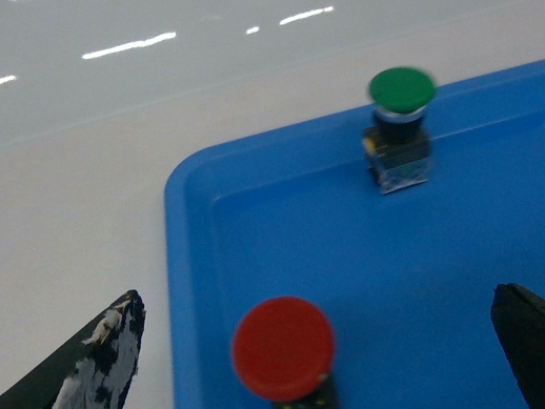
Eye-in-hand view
- How far must the end effector travel sideways and vertically to aim directly at the red button near (283, 348) in meters? Format: JSON Count right and down as positive.
- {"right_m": -0.008, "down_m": 0.063}
- How far are the tips of the gripper jaws from the shallow blue tray near (185, 260) in meters? Format: JSON
- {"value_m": 0.174}
- What's the approach-axis offset to the red button near (283, 348) from the fingertips in meters? Format: JSON
- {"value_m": 0.042}
